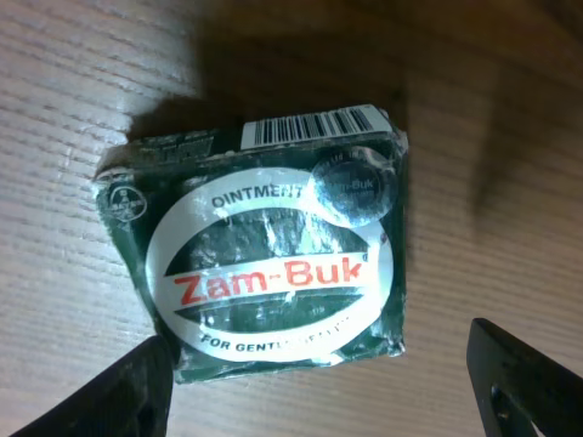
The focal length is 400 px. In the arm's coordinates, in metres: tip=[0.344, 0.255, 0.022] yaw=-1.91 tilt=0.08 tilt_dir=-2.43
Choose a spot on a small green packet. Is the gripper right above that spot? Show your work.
Small green packet: at (250, 211)
Going straight down, the gripper lands at: (305, 345)
Error right in the picture ≈ -0.011 m
Error up in the picture ≈ 0.037 m
Picture right, in the arm's axes = (cos(yaw), sin(yaw)) = (cos(-1.91), sin(-1.91)) = (-0.333, -0.943)
Picture up, in the arm's axes = (-sin(yaw), cos(yaw)) = (0.943, -0.333)
Move = error right × picture right + error up × picture up = -0.011 × (-0.333, -0.943) + 0.037 × (0.943, -0.333) = (0.039, -0.002) m
New position = tip + move = (0.344, 0.255) + (0.039, -0.002) = (0.383, 0.253) m
Length of the move = √(0.039² + (-0.002)²) = 0.039 m
Lined up (within 0.02 m)? 0.039 ≥ 0.02, so no
